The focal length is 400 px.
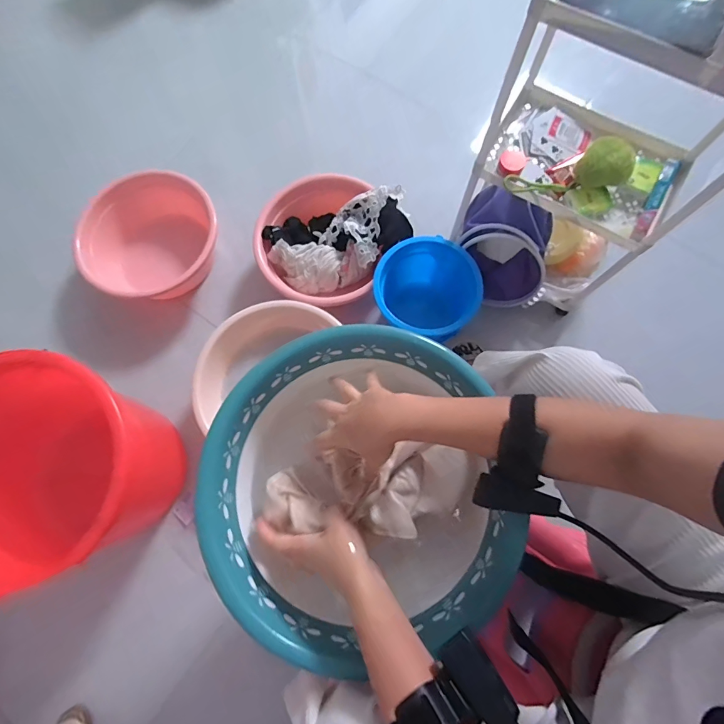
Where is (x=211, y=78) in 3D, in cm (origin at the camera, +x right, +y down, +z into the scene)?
(-57.9, -108.9, 152.8)

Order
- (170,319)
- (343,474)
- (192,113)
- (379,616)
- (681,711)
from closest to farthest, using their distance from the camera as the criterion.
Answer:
(681,711) → (379,616) → (343,474) → (170,319) → (192,113)

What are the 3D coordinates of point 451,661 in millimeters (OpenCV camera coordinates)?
(74, 249, 331)

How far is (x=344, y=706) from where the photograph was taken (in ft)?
1.21

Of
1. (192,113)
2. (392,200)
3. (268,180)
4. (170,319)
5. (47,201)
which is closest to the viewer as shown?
(392,200)

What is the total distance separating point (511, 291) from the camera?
0.84 metres

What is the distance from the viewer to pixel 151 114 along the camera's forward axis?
154.9cm

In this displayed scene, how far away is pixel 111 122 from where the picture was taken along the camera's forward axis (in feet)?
4.93

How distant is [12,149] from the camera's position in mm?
1278

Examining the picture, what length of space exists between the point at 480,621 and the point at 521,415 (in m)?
0.23

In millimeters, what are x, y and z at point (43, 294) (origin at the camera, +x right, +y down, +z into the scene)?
(-1057, -226, 1321)

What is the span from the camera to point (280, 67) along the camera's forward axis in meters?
1.52

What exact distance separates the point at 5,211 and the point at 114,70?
63.0 centimetres

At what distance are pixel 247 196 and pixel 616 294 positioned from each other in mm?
1565

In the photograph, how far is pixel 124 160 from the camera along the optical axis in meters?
1.58

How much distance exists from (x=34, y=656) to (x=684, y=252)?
1.63 m

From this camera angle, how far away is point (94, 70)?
138.8 centimetres

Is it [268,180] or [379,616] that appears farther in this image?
[268,180]

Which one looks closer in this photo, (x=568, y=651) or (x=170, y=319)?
(x=568, y=651)

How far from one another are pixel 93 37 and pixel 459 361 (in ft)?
5.64

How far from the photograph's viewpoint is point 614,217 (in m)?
0.65

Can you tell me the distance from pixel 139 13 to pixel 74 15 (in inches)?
7.60
